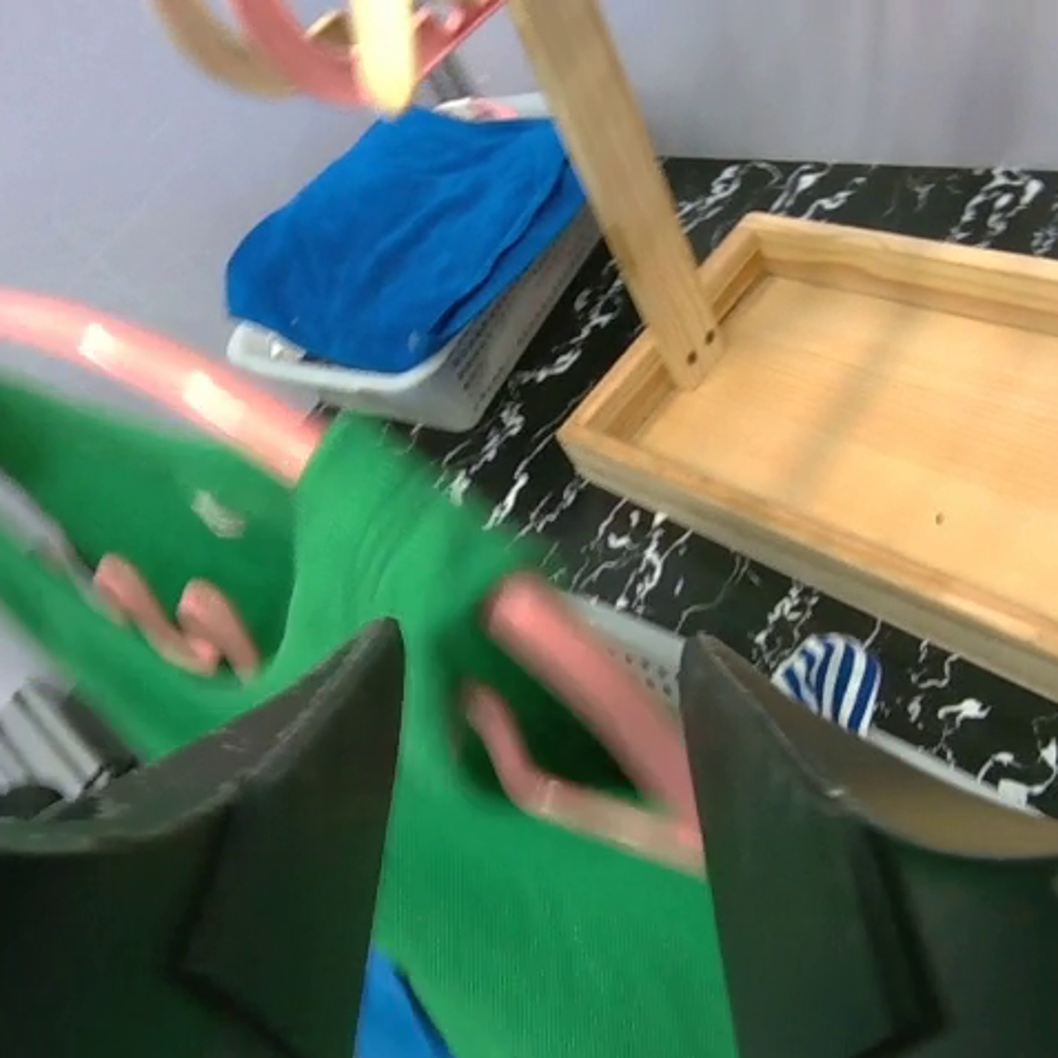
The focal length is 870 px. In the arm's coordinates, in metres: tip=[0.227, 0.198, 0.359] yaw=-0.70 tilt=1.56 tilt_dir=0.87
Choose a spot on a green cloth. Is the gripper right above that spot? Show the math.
Green cloth: pixel (548, 948)
Where the gripper would land: (584, 710)
Error right in the picture ≈ -0.079 m
Error up in the picture ≈ 0.002 m
Picture right, in the arm's axes = (cos(yaw), sin(yaw)) = (cos(-0.70), sin(-0.70)) = (0.765, -0.644)
Picture up, in the arm's axes = (-sin(yaw), cos(yaw)) = (0.644, 0.765)
Move = error right × picture right + error up × picture up = -0.079 × (0.765, -0.644) + 0.002 × (0.644, 0.765) = (-0.059, 0.052) m
Goal = tip + move = (0.227, 0.198) + (-0.059, 0.052) = (0.168, 0.250) m
Distance to move = √((-0.059)² + 0.052²) = 0.079 m
Lined up (within 0.02 m)? 0.079 ≥ 0.02, so no
